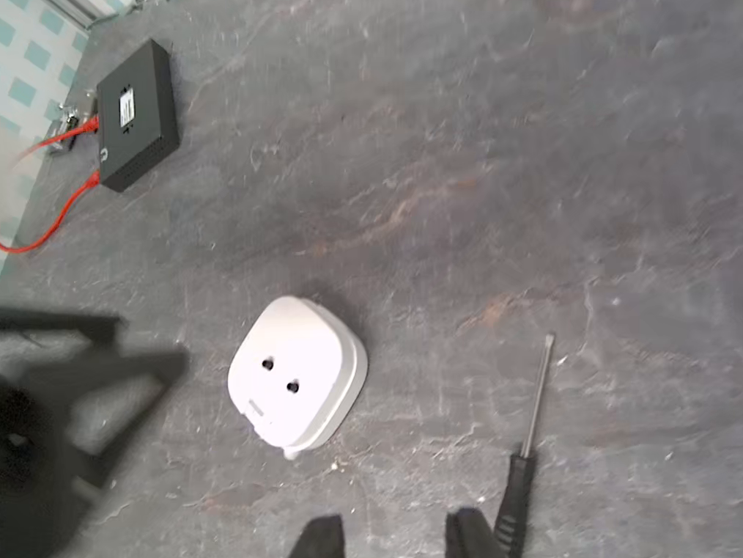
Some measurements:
Prompt: Does a 7.6 cm opening suffice to grasp the small white rounded-square plastic alarm across its width?
Response: nope

Prompt: Give the depth of the screwdriver relative to the camera. Roughly is fine. Reply in plain English.
Response: Estimated at 29 cm.

